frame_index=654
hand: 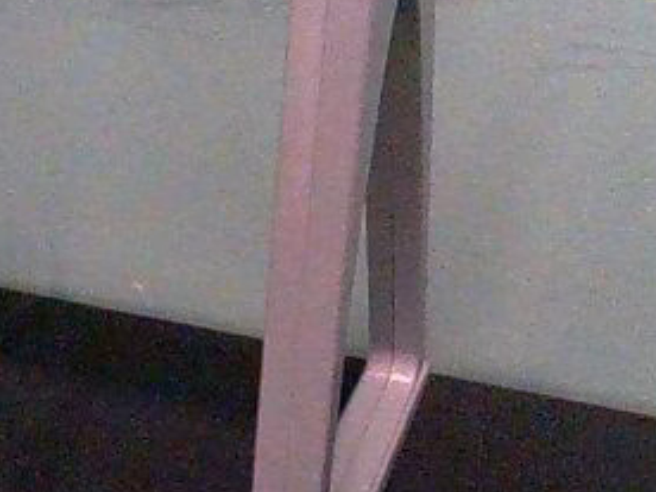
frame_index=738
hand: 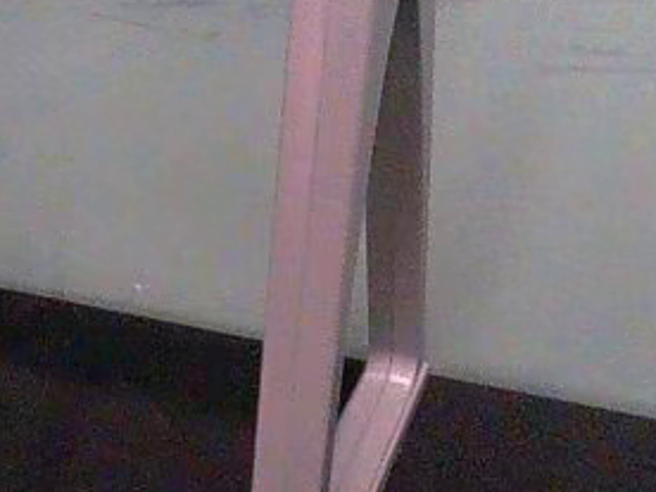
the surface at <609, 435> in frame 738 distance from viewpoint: 0.390 m
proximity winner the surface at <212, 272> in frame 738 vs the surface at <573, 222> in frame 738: the surface at <573, 222> in frame 738
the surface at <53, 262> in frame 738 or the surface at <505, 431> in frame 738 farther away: the surface at <53, 262> in frame 738
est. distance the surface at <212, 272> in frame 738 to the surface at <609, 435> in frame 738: 0.191 m
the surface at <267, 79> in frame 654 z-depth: 0.400 m
